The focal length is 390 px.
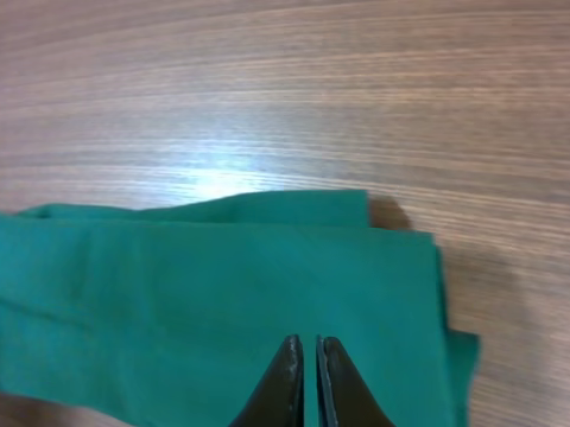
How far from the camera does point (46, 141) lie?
0.403 meters

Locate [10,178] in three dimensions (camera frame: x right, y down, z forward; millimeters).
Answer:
(-282, -36, 419)

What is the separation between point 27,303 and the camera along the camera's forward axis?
1.012 feet

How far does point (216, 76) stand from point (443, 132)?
7.40 inches

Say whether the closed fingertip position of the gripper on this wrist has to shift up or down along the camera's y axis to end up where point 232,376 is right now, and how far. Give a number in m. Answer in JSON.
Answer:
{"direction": "down", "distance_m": 0.066}

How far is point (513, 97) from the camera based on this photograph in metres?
0.216

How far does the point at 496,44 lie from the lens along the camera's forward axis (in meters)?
0.225

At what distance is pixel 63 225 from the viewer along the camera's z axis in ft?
0.981

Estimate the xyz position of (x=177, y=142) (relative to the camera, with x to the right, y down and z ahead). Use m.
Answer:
(-0.088, -0.058, 0.326)

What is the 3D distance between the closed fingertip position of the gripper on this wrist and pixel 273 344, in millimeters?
143

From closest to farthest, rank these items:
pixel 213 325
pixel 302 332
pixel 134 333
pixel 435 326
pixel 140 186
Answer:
pixel 435 326, pixel 302 332, pixel 213 325, pixel 134 333, pixel 140 186

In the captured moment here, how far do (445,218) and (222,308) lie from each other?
0.481 ft

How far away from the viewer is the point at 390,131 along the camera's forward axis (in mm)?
246

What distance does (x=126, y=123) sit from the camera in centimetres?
35.7

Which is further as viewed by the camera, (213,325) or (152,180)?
(152,180)

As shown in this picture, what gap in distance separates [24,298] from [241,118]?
21.6cm

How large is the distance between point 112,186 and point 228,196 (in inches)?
5.04

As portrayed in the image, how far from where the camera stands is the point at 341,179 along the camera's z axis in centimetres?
25.5

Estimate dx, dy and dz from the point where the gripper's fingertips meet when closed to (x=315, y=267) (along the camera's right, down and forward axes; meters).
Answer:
(0.009, -0.004, 0.125)

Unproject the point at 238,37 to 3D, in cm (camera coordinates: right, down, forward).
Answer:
(-3.8, -14.4, 31.8)

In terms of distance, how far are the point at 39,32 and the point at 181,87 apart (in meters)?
0.234

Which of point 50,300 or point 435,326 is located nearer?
point 435,326

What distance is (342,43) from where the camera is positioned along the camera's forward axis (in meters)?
0.274

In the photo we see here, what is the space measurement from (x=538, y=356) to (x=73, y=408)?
0.338 metres

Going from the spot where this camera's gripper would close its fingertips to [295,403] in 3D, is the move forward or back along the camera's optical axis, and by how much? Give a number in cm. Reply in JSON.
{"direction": "back", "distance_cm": 3.1}

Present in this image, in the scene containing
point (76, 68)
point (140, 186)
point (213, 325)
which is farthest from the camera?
point (76, 68)

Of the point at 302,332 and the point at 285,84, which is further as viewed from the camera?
the point at 285,84
